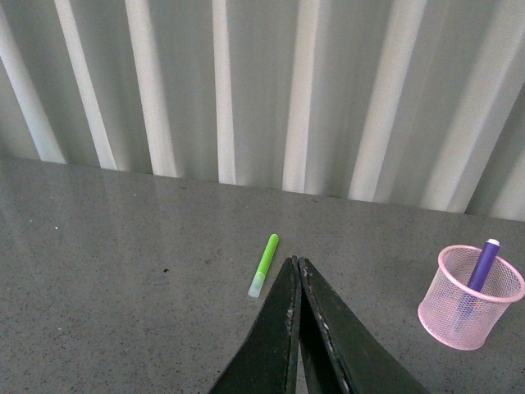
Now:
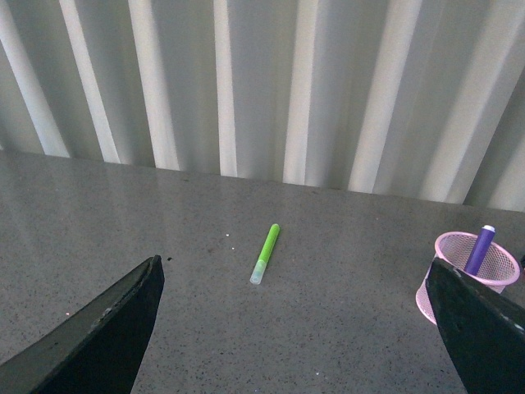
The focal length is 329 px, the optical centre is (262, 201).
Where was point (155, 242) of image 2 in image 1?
[151, 253]
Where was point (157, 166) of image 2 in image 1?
[155, 172]
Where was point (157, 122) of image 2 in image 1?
[154, 128]
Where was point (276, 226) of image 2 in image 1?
[275, 236]
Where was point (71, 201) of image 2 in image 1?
[66, 209]
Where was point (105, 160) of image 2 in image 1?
[102, 166]
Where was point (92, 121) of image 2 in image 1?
[88, 127]
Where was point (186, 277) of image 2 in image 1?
[183, 289]
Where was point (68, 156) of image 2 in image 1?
[64, 162]
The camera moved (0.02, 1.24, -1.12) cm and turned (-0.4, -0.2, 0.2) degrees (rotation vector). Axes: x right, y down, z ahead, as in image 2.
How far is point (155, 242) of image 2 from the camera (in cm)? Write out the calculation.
Same point in image 1: (151, 253)
Lens distortion: small
With the camera's turn undone = (151, 253) rotated by (0.4, 0.2, -0.2) degrees = (153, 251)
Disparity in y = 251 − 242 = 9 px, too small to triangulate
Depth by eye ≈ 53.3 cm
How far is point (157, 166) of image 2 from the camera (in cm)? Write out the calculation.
Same point in image 1: (155, 172)
Lens distortion: small
With the camera's turn undone = (155, 172) rotated by (0.4, 0.2, -0.2) degrees = (156, 170)
Disparity in y = 170 − 166 = 4 px, too small to triangulate
Depth by eye ≈ 76.3 cm
